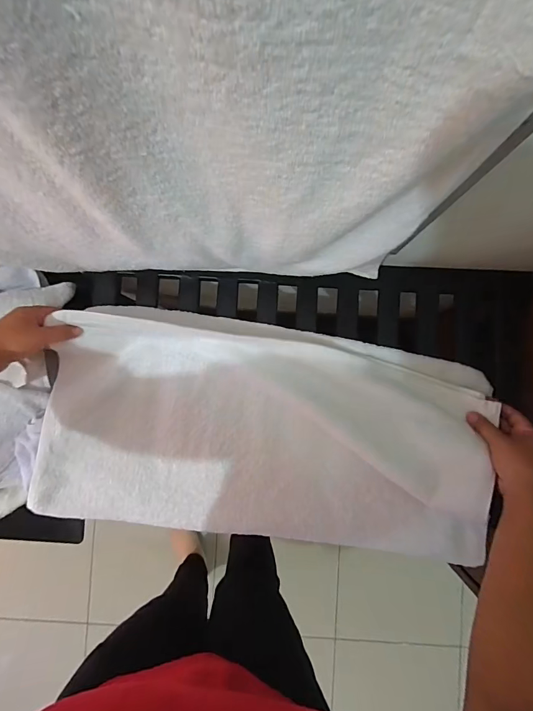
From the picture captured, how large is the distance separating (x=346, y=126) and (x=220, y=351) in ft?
1.25

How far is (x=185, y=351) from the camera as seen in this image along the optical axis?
537mm

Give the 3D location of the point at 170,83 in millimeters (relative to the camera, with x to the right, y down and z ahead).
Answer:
(-47, -132, 174)

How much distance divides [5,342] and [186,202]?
0.29 meters

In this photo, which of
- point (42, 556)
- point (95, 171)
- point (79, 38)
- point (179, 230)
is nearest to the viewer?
point (79, 38)

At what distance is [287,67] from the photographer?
0.502ft

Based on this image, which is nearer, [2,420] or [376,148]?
[376,148]

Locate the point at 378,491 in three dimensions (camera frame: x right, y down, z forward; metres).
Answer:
(0.165, 0.201, 0.527)

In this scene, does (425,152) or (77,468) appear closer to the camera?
(425,152)

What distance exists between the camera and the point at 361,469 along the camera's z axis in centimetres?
52.7

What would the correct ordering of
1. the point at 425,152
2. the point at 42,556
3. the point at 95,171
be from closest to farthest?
the point at 425,152, the point at 95,171, the point at 42,556

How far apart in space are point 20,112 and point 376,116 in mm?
174

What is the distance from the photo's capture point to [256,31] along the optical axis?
137 mm

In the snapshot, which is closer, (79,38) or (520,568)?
(79,38)

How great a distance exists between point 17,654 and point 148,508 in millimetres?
1234

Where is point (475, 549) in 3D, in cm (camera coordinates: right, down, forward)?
(29.8, 27.6, 50.9)

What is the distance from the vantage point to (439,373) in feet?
1.79

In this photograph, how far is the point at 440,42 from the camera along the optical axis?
139mm

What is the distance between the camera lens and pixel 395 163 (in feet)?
0.69

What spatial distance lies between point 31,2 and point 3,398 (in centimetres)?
50.1

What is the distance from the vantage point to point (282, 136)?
0.20m

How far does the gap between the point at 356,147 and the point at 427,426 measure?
0.42 metres

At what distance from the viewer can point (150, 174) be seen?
0.825 ft
